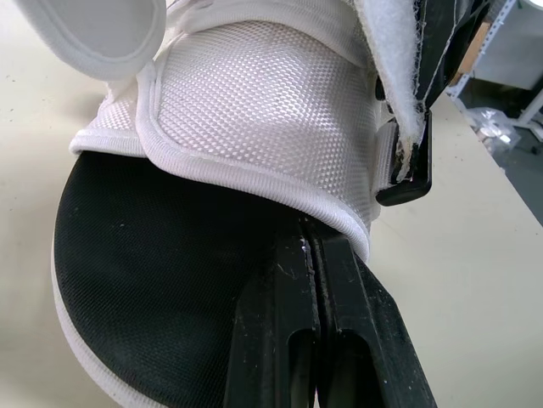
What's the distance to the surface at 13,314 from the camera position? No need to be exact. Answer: It's 13 cm away.
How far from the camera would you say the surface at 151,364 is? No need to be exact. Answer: Estimated at 8 cm.
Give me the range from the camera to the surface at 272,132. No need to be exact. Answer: I'd say 8 cm.
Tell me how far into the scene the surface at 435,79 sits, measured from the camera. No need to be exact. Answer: Depth: 8 cm.
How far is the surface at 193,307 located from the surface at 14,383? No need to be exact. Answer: Straight line: 7 cm.
